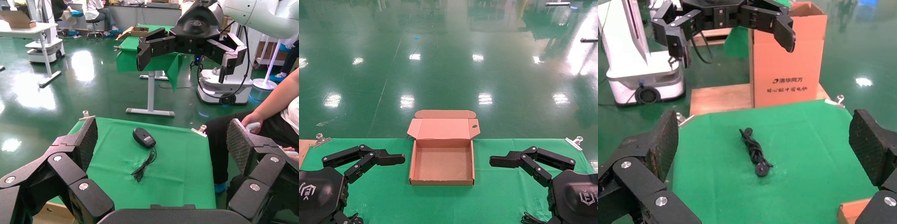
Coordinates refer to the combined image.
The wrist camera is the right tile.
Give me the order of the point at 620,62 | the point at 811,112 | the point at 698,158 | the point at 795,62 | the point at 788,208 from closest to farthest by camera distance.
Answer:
the point at 788,208 → the point at 698,158 → the point at 811,112 → the point at 795,62 → the point at 620,62

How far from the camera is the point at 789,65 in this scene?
148.6 cm

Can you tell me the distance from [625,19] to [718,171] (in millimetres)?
1624

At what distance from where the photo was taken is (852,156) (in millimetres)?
763

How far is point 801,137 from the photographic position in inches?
32.95

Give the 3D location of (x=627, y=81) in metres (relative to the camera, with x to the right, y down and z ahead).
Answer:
(-0.941, -0.242, 2.116)

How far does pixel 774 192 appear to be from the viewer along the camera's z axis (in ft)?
2.219

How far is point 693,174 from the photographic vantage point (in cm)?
73.6

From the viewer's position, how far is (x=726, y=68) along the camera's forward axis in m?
2.588

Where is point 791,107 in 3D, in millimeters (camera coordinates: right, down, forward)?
(159, -15, 968)

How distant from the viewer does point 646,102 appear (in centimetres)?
225.0

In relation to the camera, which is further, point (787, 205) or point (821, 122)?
point (821, 122)

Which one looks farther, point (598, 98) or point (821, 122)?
point (598, 98)

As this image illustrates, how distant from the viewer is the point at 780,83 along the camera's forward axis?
1553 millimetres

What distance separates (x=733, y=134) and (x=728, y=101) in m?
1.279

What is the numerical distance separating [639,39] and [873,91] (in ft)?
5.827

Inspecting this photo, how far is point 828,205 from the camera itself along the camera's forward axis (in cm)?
64.1

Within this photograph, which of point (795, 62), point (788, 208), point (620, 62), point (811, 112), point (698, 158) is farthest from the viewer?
point (620, 62)

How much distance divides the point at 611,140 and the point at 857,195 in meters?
1.808

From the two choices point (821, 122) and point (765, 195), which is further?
point (821, 122)

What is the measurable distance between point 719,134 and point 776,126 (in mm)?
187

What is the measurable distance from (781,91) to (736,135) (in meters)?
0.790

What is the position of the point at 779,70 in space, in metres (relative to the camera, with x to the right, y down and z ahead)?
(0.179, -0.233, 1.501)
